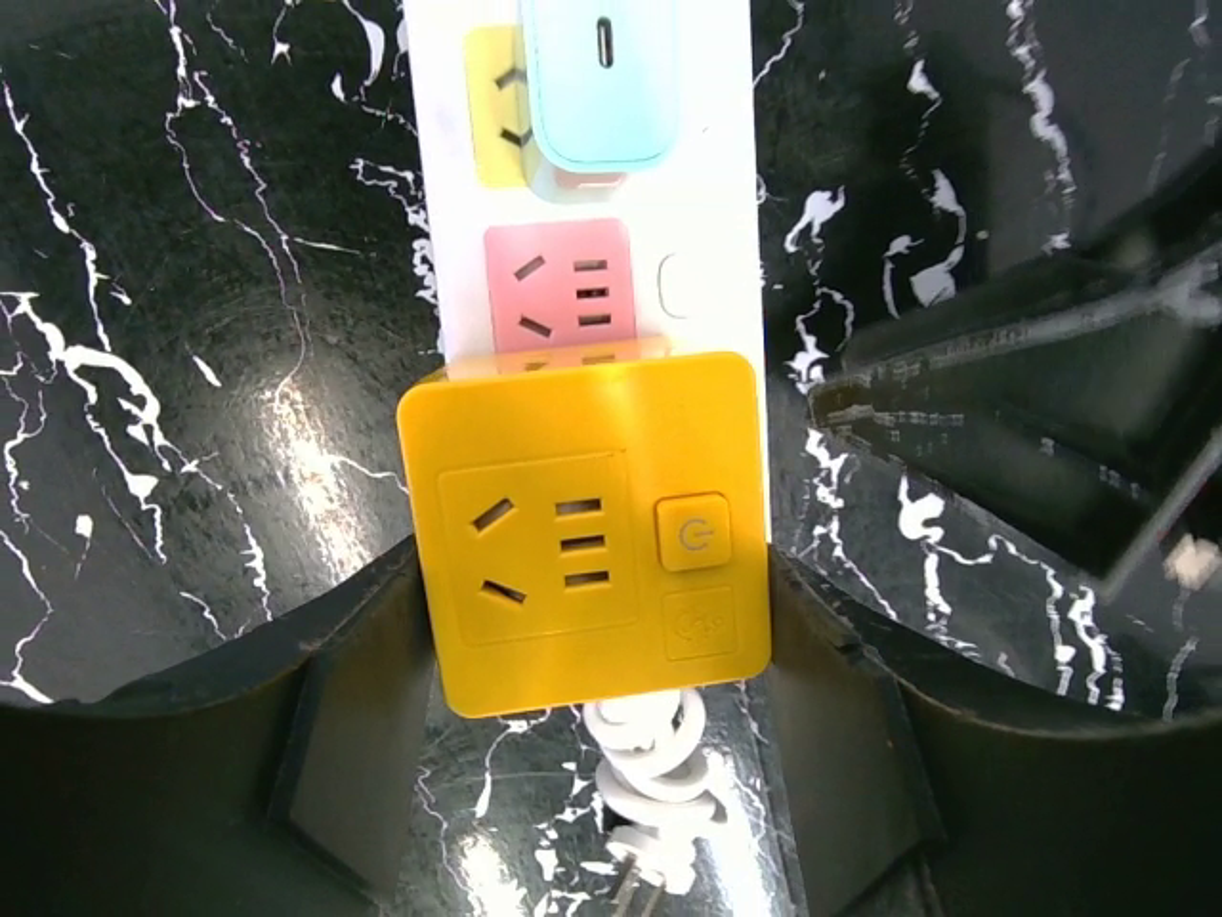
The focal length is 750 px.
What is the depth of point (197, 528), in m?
0.221
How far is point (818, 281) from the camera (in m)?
0.232
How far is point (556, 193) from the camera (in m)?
0.157
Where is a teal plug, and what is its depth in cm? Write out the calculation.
Position in the image: (602, 77)
Endpoints: (529, 86), (678, 86)
Size in the image = 678 - 529 = 149 px
Real size ~ 2.6 cm
Distance = focal length * real size / size in the image = 750 * 2.6 / 149 = 13.1 cm
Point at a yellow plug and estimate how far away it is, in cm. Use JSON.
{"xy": [583, 526], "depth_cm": 12.5}
